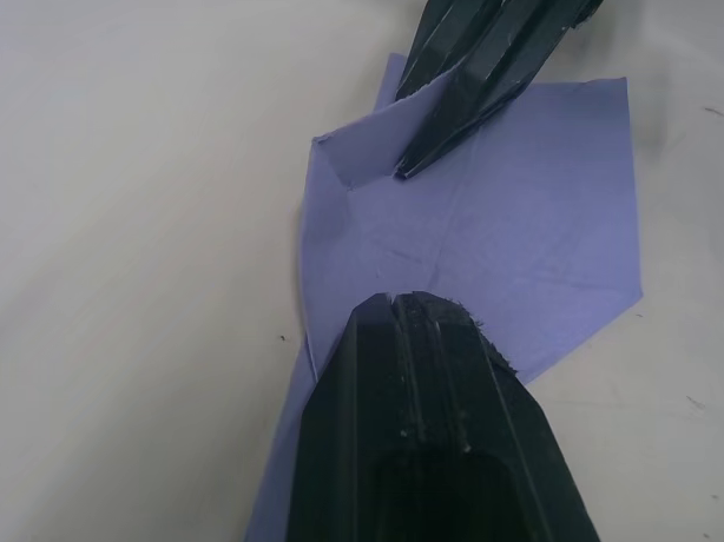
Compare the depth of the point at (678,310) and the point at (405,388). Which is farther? point at (678,310)
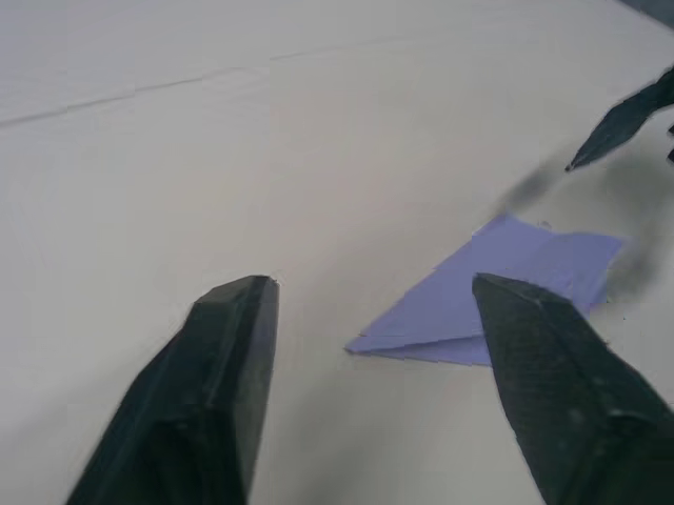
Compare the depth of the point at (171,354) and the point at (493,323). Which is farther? point at (493,323)
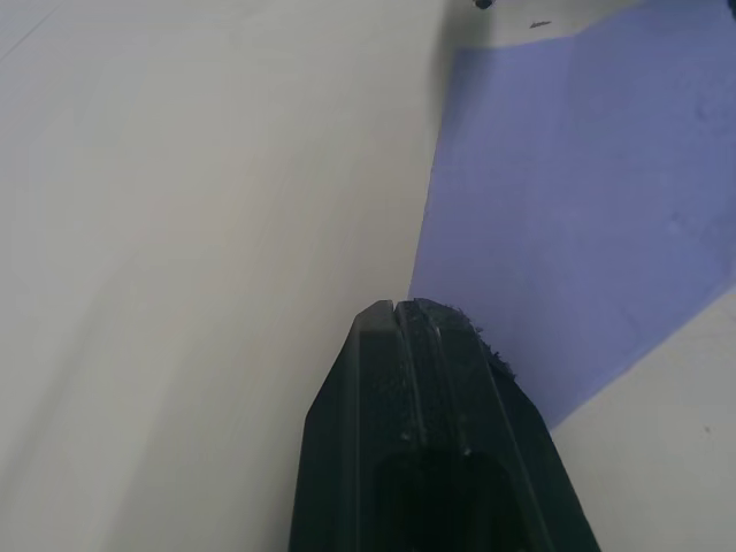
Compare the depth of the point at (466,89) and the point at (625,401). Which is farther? point at (466,89)
